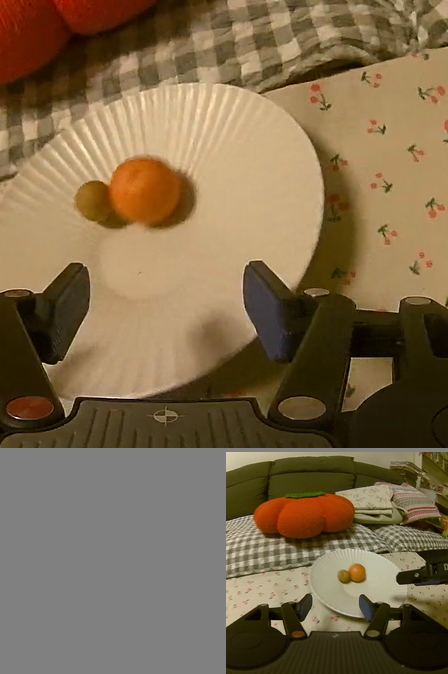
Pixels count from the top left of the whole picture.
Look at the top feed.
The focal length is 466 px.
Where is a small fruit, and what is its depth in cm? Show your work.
Location: (94, 198)
Edge pixels: (87, 182), (98, 223)
Size in the image = √((98 - 87)² + (223 - 182)²) = 42 px
Real size ≈ 2.6 cm
Depth = focal length · real size / size in the image = 466 · 2.6 / 42 = 28.8 cm
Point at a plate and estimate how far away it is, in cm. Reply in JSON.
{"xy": [229, 130], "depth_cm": 28.1}
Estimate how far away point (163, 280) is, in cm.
25.7
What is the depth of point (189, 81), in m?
0.332
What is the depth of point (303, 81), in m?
0.304
